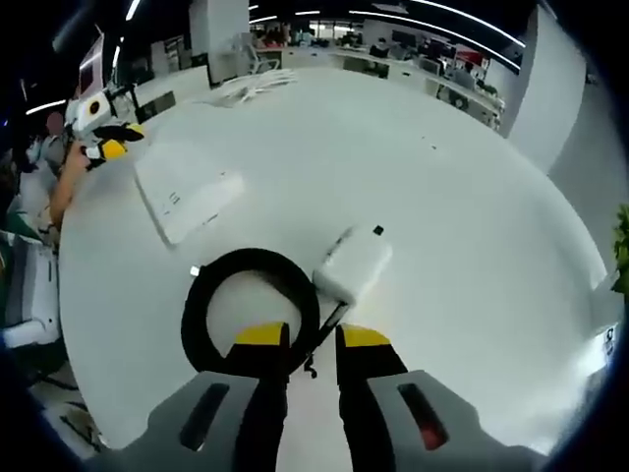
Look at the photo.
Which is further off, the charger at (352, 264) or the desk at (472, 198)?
It's the desk.
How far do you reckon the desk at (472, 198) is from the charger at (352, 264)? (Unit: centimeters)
25.8 centimetres or so.
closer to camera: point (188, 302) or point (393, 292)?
Point (188, 302), it seems.
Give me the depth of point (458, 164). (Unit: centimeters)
Approximately 30.3 centimetres.
